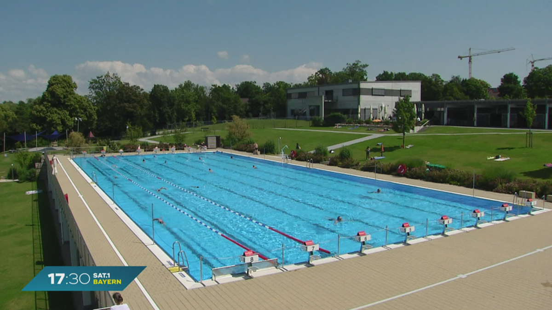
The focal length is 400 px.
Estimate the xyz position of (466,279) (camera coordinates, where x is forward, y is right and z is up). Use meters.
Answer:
(9.91, 4.67, -3.04)

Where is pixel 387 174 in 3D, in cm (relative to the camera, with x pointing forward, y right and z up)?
(2769, 760, -135)

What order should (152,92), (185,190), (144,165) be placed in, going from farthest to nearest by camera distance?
1. (152,92)
2. (144,165)
3. (185,190)

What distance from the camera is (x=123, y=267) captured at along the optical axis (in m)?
6.22

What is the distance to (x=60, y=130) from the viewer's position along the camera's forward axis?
2223 inches

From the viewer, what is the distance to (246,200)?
2138cm

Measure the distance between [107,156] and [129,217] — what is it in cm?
2636

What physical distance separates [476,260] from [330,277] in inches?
172

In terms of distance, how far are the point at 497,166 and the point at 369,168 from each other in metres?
8.73

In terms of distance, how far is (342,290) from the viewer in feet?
30.1

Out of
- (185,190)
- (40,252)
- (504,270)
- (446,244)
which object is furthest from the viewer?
(185,190)

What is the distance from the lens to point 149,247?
40.7 feet

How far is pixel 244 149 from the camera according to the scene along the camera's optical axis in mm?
43469

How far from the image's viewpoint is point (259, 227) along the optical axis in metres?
16.7

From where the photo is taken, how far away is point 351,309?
8.27m

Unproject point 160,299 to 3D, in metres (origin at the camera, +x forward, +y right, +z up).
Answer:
(8.62, -2.46, -3.09)

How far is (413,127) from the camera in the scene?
39500 mm

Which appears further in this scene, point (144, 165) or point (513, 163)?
point (144, 165)

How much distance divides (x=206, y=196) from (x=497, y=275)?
15363 mm

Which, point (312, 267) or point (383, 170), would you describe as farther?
point (383, 170)

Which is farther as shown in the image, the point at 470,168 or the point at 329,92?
the point at 329,92

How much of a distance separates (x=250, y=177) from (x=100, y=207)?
1218 cm

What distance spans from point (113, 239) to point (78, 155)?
3040 cm
